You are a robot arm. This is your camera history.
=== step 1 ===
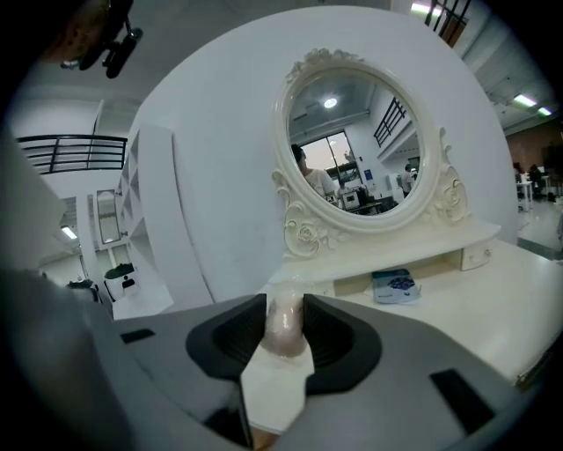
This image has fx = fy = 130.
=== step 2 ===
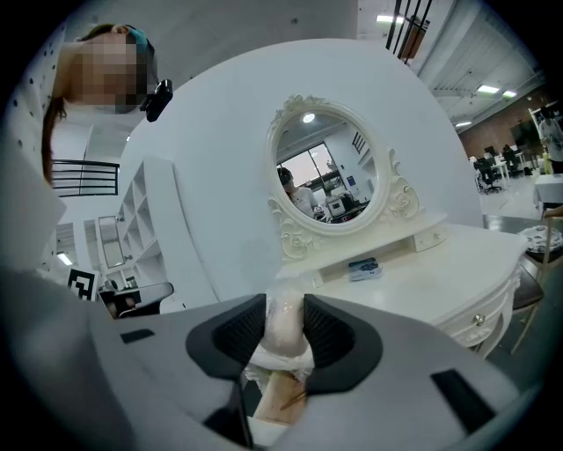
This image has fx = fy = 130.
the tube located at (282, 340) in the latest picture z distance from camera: 8.7 cm
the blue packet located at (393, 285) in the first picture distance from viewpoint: 28.6 cm
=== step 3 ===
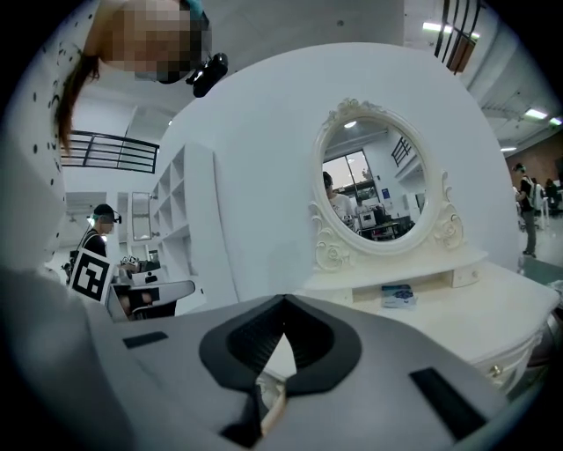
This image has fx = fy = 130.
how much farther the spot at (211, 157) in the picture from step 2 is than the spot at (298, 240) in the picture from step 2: 15.0 cm
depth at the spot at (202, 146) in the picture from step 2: 75.4 cm
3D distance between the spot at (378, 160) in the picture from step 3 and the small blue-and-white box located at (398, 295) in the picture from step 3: 55.2 cm
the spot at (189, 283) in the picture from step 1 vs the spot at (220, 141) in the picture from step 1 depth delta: 13.4 cm
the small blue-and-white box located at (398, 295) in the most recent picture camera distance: 35.8 cm
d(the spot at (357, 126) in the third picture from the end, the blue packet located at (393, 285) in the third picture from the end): 50.2 cm
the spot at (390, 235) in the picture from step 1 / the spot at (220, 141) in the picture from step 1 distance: 79.9 cm
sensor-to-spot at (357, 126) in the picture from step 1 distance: 34.7 cm
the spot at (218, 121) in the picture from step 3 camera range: 94.7 cm
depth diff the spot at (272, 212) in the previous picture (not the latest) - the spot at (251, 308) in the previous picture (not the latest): 58.3 cm
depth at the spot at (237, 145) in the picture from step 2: 67.5 cm
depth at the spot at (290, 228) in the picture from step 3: 68.5 cm
